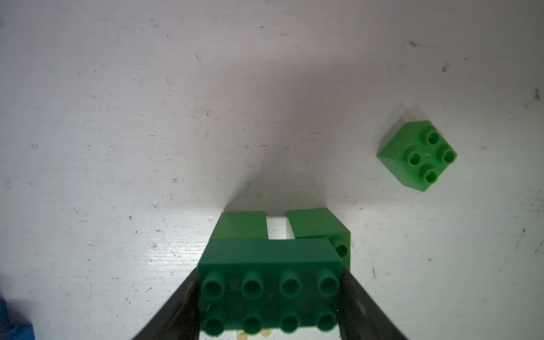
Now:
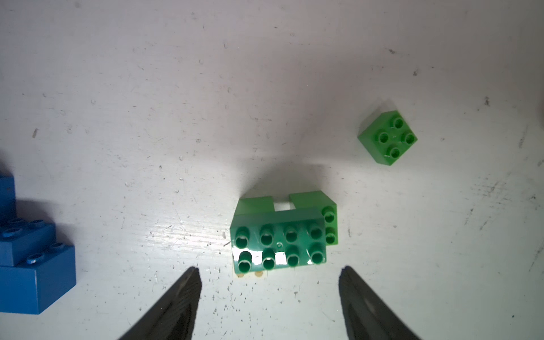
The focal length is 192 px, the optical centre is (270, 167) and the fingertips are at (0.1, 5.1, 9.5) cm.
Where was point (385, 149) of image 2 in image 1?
[417, 172]
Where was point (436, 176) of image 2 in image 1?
[478, 193]
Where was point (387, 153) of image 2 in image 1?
[420, 177]
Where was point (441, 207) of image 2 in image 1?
[485, 230]
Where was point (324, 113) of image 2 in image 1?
[332, 130]
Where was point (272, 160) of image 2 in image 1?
[271, 195]
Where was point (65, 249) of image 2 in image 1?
[20, 331]
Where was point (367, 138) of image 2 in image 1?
[392, 158]
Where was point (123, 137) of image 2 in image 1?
[78, 185]
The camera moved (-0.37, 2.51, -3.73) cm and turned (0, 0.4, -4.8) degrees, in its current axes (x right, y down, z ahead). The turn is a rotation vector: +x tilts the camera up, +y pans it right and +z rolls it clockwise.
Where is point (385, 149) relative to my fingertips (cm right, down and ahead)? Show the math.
Same point in image 1: (417, 172)
Lens distortion: small
Corrected for the turn = (417, 172) rotated by (0, -0.4, 4.8) degrees = (414, 184)
Shift in y = 184 − 149 = 35 px
Pixels from centre = 184 − 167 = 17 px
Depth = (focal length × move down − pixels from centre × move ahead) / shift = (192 × 2.51 − 17 × (-3.73)) / 35 = (481.92 − (-63.41)) / 35 = 545.33 / 35 = 15.6 cm
Right of the camera = (x − centre x) × depth / focal length = (385 − 270) × 15.6 / 192 = 9.3 cm
Down from the camera = (y − centre y) × depth / focal length = (149 − 167) × 15.6 / 192 = -1.5 cm
From the fingertips = (right, down, depth) − fingertips = (9.3, -1.5, 15.6) − (0.1, 5.1, 9.5) = (9.2, -6.6, 6.1) cm
Between the fingers? no
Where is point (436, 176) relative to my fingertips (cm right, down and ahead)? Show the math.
Same point in image 1: (478, 193)
Lens distortion: small
Corrected for the turn = (478, 193) rotated by (0, -0.4, 4.8) degrees = (472, 210)
Shift in x = 472 − 436 = 36 px
Pixels from centre = 472 − 270 = 202 px
Depth = (focal length × move right − pixels from centre × move ahead) / shift = (192 × (-0.37) − 202 × (-3.73)) / 36 = (-71.04 − (-753.46)) / 36 = 682.42 / 36 = 19.0 cm
Right of the camera ≈ 16.6 cm
Down from the camera ≈ 0.8 cm
From the fingertips = (right, down, depth) − fingertips = (16.6, 0.8, 19.0) − (0.1, 5.1, 9.5) = (16.5, -4.3, 9.5) cm
Between the fingers? no
